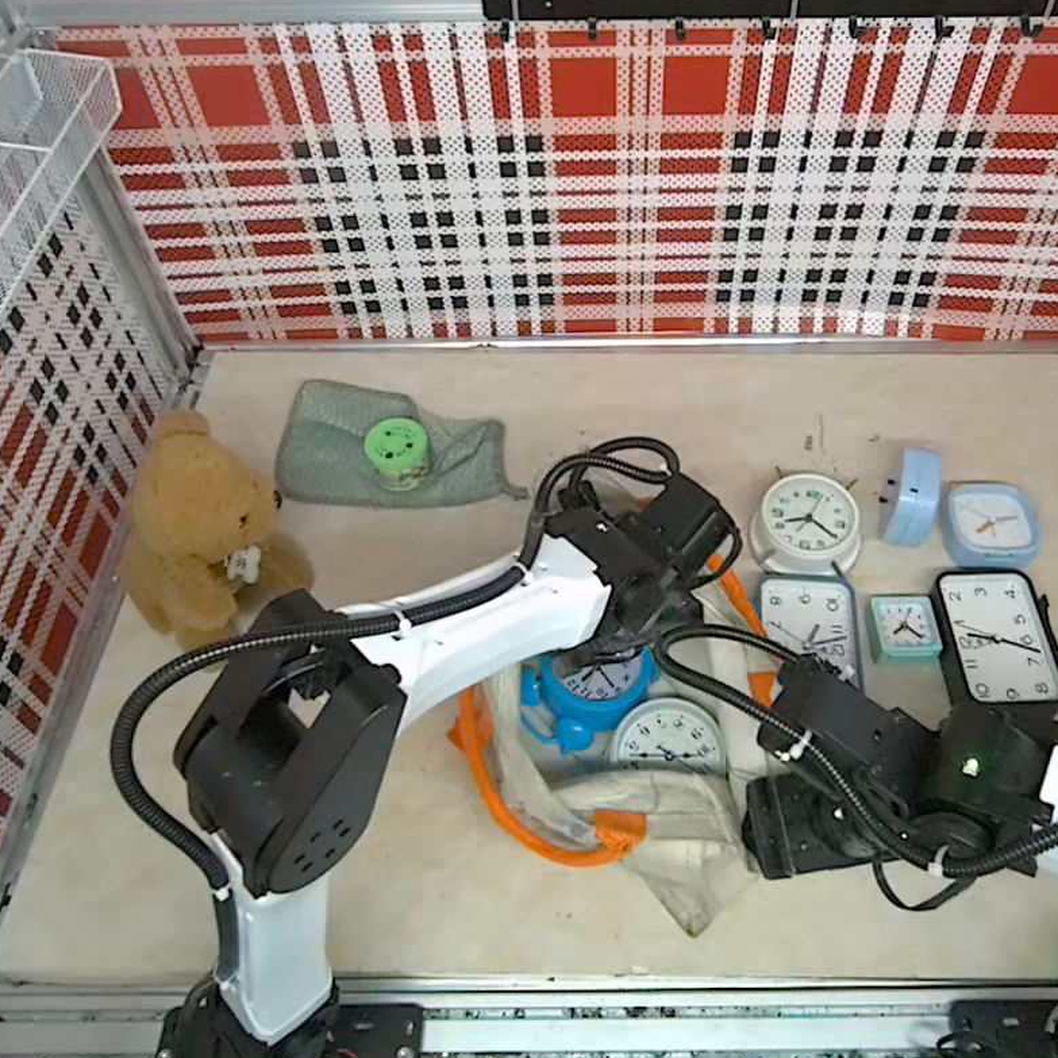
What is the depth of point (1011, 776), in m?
0.53
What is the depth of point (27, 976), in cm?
80.4
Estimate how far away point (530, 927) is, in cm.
81.5
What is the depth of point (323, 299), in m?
1.23
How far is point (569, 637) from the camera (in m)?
0.63
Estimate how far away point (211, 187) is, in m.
1.09
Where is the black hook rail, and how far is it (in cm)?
(1034, 3), 90.5 cm
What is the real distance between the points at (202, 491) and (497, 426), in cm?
36.6
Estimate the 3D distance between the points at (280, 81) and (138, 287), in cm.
31.6
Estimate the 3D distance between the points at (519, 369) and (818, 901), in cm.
68.3
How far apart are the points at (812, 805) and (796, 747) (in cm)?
13.1
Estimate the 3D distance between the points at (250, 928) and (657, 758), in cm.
39.3
